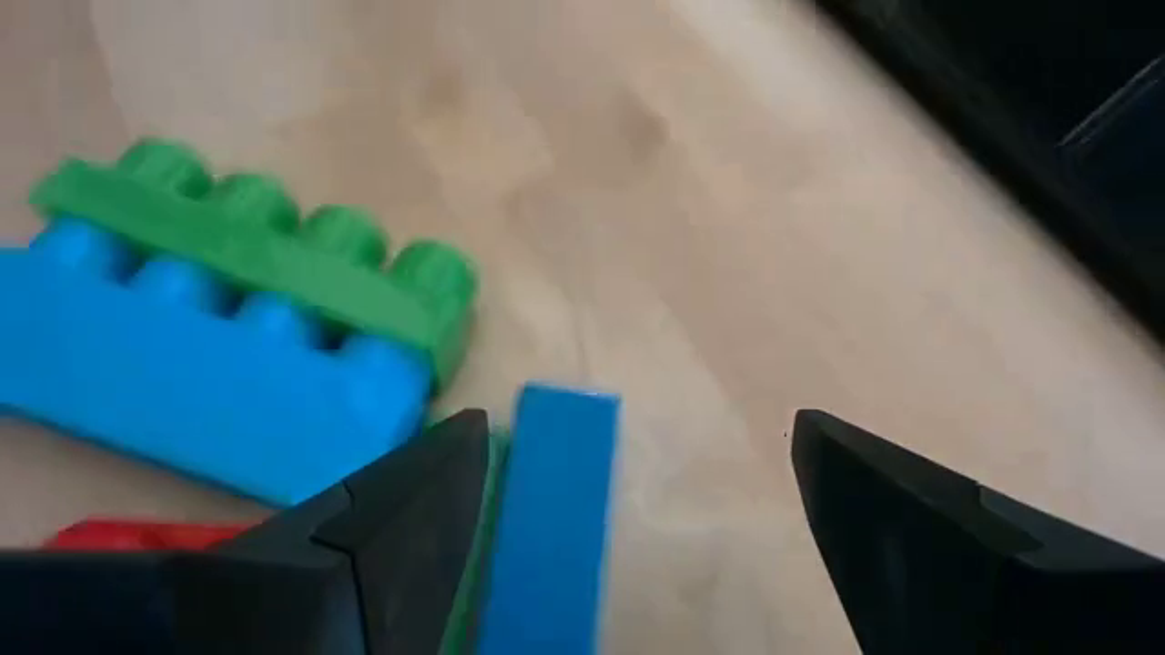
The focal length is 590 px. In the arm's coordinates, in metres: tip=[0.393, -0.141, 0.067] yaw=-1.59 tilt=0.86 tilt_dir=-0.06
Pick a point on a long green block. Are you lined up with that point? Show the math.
Long green block: at (314, 262)
Going straight down, the gripper lands at: (616, 505)
Error right in the image ≈ -0.086 m
Error up in the image ≈ 0.061 m
Image right, in the arm's axes = (cos(yaw), sin(yaw)) = (cos(-1.59), sin(-1.59)) = (-0.019, -1.000)
Image up, in the arm's axes = (-sin(yaw), cos(yaw)) = (1.000, -0.019)
Move = error right · image right + error up · image up = -0.086 · (-0.019, -1.000) + 0.061 · (1.000, -0.019) = (0.063, 0.085) m
Goal = tip + move = (0.393, -0.141) + (0.063, 0.085) = (0.456, -0.056) m
Distance to move = √(0.063² + 0.085²) = 0.106 m
Lined up (within 0.02 m)? 0.106 ≥ 0.02, so no
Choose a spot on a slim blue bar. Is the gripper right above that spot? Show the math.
Slim blue bar: at (539, 612)
Going straight down, the gripper lands at: (616, 505)
Error right in the image ≈ -0.019 m
Error up in the image ≈ -0.026 m
Image right, in the arm's axes = (cos(yaw), sin(yaw)) = (cos(-1.59), sin(-1.59)) = (-0.019, -1.000)
Image up, in the arm's axes = (-sin(yaw), cos(yaw)) = (1.000, -0.019)
Move = error right · image right + error up · image up = -0.019 · (-0.019, -1.000) + (-0.026) · (1.000, -0.019) = (-0.026, 0.019) m
Goal = tip + move = (0.393, -0.141) + (-0.026, 0.019) = (0.367, -0.122) m
Distance to move = √((-0.026)² + 0.019²) = 0.032 m
Lined up (within 0.02 m)? 0.032 ≥ 0.02, so no
